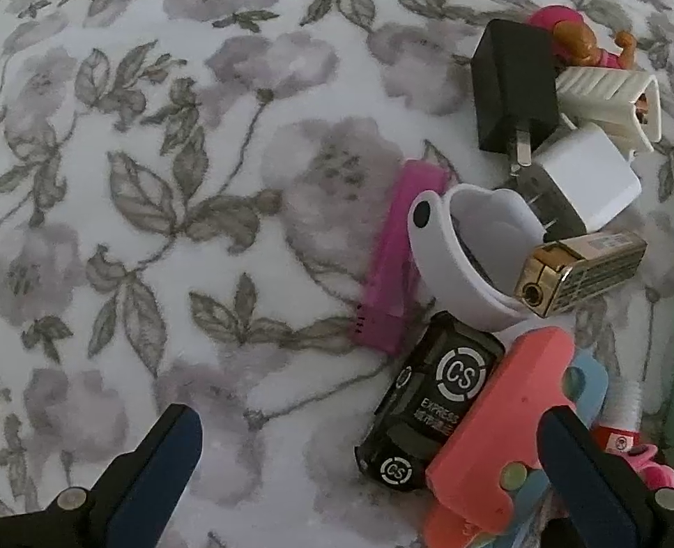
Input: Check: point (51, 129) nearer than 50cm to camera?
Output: Yes
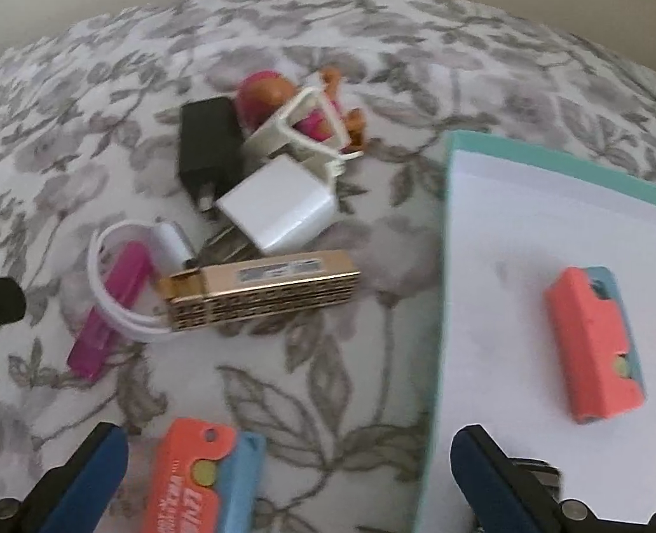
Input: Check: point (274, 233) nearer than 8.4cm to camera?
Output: No
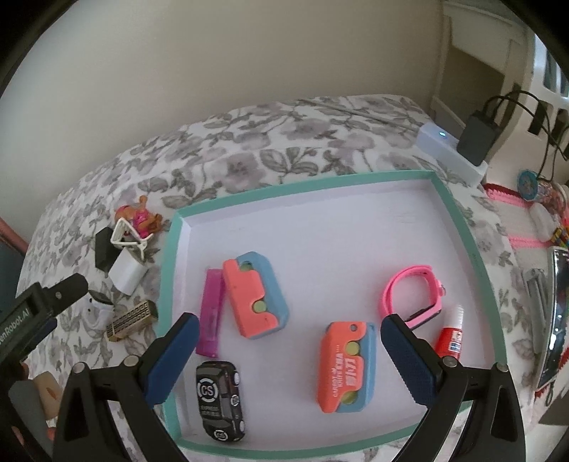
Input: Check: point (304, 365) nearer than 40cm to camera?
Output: Yes
